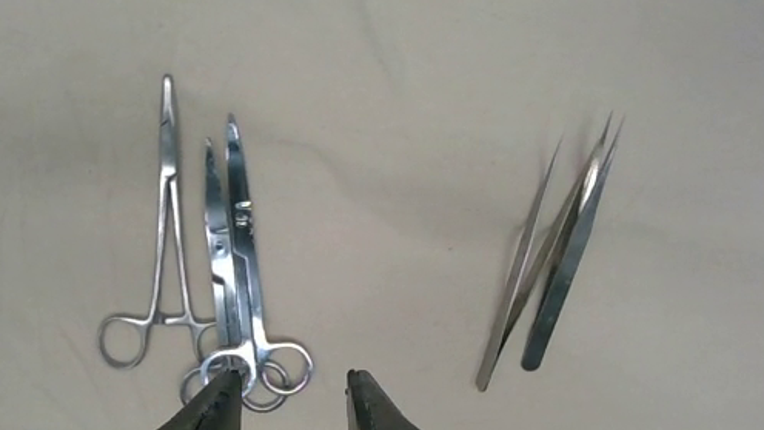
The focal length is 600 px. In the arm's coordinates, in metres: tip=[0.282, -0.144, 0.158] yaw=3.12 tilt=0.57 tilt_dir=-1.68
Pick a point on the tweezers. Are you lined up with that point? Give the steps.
Tweezers: at (562, 247)
Going straight down, the gripper lands at: (291, 250)
Error right in the image ≈ 0.133 m
Error up in the image ≈ 0.001 m
Image right, in the arm's axes = (cos(yaw), sin(yaw)) = (cos(3.12), sin(3.12)) = (-1.000, 0.022)
Image up, in the arm's axes = (-sin(yaw), cos(yaw)) = (-0.022, -1.000)
Move = error right · image right + error up · image up = 0.133 · (-1.000, 0.022) + 0.001 · (-0.022, -1.000) = (-0.133, 0.002) m
New position = tip + move = (0.282, -0.144) + (-0.133, 0.002) = (0.149, -0.142) m
Length of the move = √((-0.133)² + 0.002²) = 0.133 m
Lined up (within 0.02 m)? 0.133 ≥ 0.02, so no
